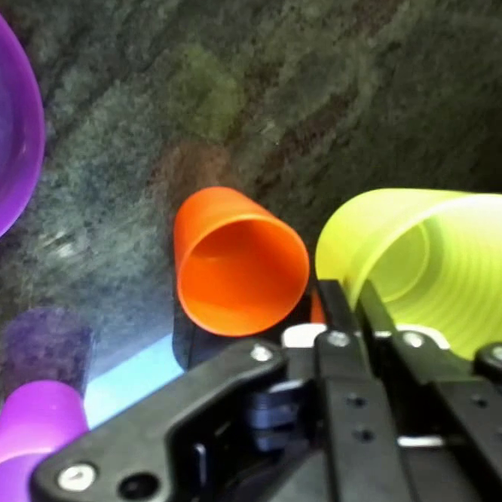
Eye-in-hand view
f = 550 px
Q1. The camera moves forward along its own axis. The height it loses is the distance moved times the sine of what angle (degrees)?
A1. 60

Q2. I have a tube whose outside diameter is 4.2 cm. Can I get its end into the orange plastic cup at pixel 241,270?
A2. yes

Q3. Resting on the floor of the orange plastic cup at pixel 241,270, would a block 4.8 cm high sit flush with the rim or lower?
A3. yes

